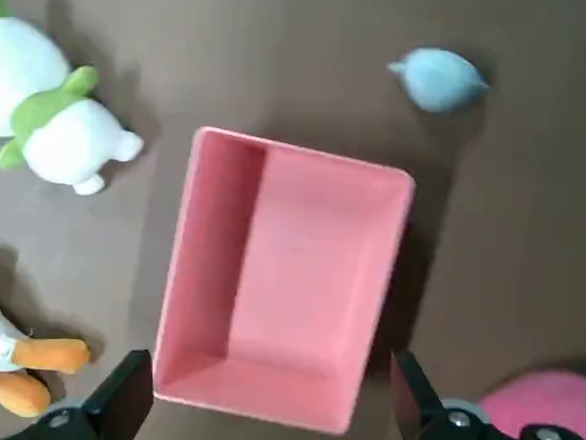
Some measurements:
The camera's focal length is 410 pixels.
- What distance is the point at (63,247) from the camera at in mm? A rough figure will do.
- 561 mm
- Distance of the point at (360,251) from the lens in mm? A rough figure will do.
- 558 mm
- I'd like to know which is nearer the camera: the point at (63,95) or the point at (325,103).
- the point at (63,95)
- Are the camera and the point at (438,324) separated by more than 1000 mm? Reply YES or NO.
- NO
- How far does the point at (201,268) lie from the point of view of this shot in mm? A rough figure will do.
- 534 mm
- Guess how far the point at (510,139) is from the lens. Answer in mm. A rough figure will do.
- 536 mm
- Tell me the distance between the point at (510,139) and the point at (63,247). Answer in mm. A rough figure will do.
- 624 mm
- Distance between the point at (438,324) and the point at (201,268) please
Answer in mm. A rough figure will do.
- 338 mm
